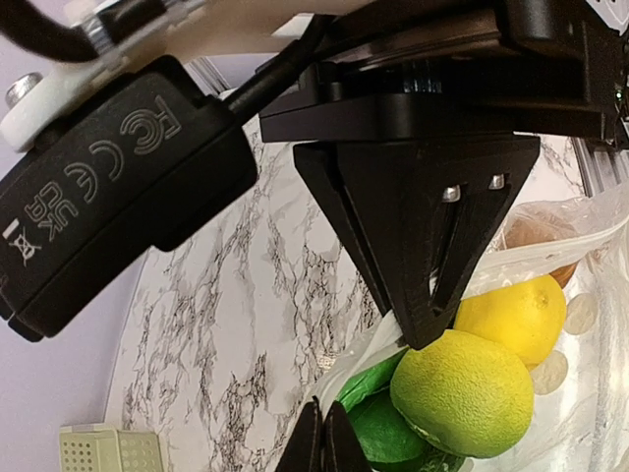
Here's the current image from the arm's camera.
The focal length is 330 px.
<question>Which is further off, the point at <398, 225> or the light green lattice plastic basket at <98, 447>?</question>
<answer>The light green lattice plastic basket at <98, 447>.</answer>
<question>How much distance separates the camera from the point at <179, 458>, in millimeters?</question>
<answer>373 mm.</answer>
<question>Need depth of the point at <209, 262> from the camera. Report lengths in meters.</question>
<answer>0.499 m.</answer>
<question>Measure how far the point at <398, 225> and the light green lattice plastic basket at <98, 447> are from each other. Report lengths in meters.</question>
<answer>0.671 m.</answer>
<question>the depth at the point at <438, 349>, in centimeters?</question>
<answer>14.0 cm.</answer>
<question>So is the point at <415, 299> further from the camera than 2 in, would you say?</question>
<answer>Yep.</answer>
